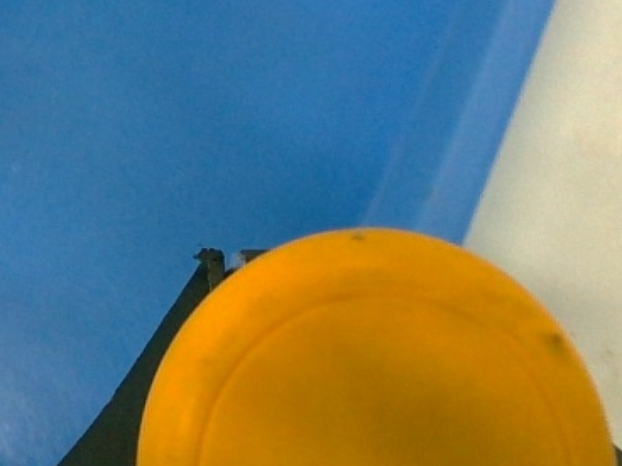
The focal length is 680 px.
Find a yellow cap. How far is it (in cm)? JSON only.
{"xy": [371, 375], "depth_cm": 6.5}
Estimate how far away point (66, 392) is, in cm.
19.0
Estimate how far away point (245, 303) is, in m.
0.067
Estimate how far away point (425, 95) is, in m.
0.221
